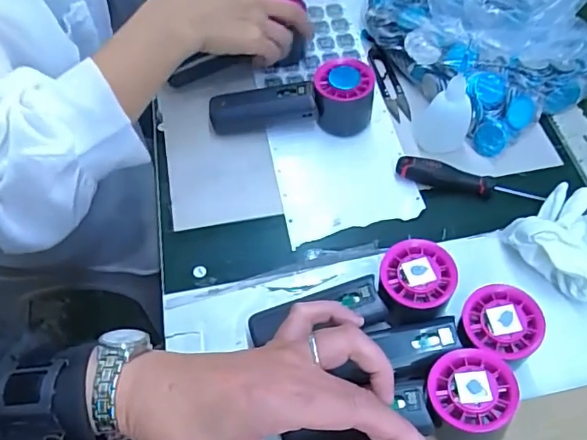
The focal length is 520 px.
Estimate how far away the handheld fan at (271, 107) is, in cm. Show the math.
Endpoints: (211, 98), (373, 97)
Physical size ≈ 15.8 cm
Apparent size = √((373 − 211)² + (98 − 97)²) = 162 px
Depth = focal length × physical size / apparent size = 520 × 15.8 / 162 = 50.7 cm
